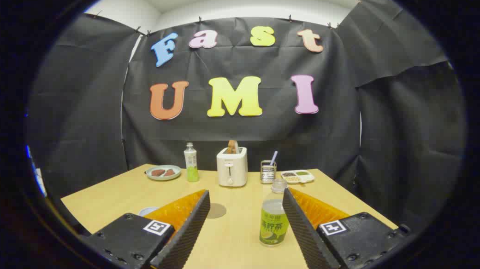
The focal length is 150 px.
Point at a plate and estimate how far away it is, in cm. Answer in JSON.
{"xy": [163, 172], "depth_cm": 65.3}
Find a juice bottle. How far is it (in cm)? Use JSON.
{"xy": [273, 216], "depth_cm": 22.4}
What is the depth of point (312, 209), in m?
0.095
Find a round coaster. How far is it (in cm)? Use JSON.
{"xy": [216, 210], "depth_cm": 40.0}
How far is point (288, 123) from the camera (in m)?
0.871
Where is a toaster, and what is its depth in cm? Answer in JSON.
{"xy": [232, 166], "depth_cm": 59.3}
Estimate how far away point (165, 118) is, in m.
0.849
